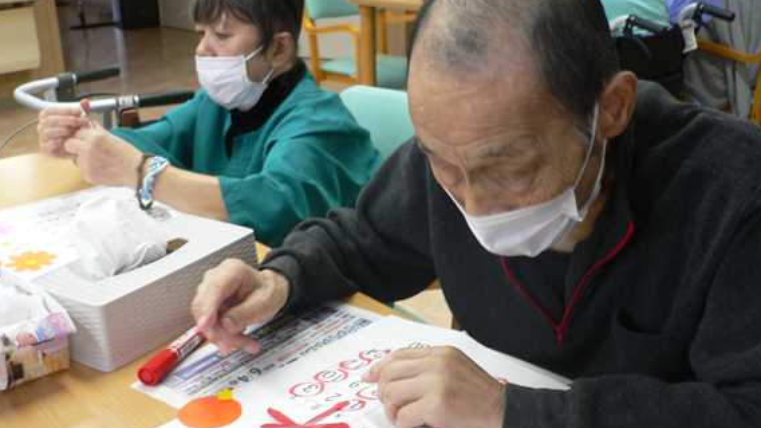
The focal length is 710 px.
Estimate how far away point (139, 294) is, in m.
1.00
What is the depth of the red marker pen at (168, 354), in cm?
96.5
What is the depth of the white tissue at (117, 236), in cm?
106.9
